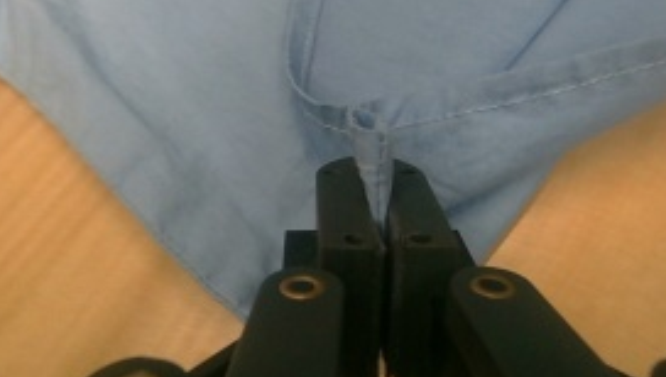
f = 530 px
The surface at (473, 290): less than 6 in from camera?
Yes
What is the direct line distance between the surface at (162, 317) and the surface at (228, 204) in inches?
1.3 in
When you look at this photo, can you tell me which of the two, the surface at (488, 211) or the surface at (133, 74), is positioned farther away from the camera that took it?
The surface at (133, 74) sits farther back.
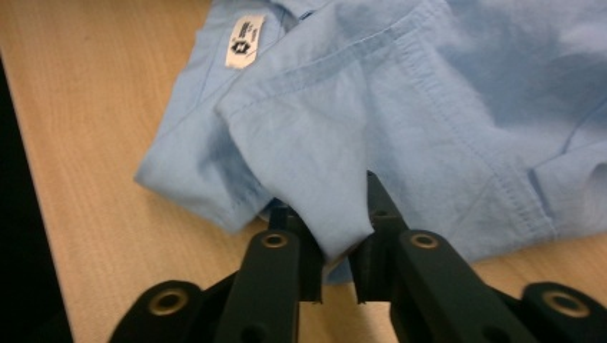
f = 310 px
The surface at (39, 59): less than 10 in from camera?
Yes
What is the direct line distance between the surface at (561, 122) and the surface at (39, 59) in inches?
8.5 in
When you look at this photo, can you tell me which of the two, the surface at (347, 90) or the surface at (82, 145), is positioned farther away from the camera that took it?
The surface at (82, 145) sits farther back.
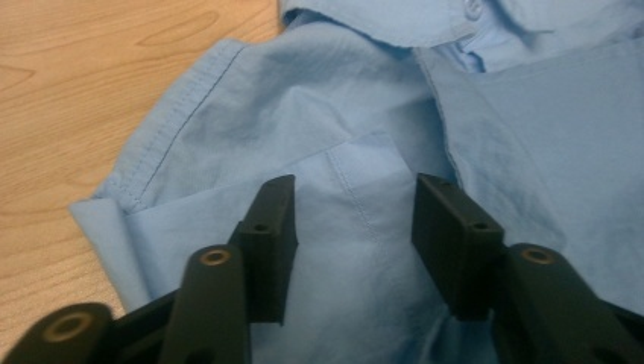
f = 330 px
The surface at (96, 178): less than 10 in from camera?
Yes
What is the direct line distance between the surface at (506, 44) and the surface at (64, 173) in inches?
6.9 in
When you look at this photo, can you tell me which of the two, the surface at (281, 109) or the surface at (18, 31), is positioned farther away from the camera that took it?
The surface at (18, 31) sits farther back.
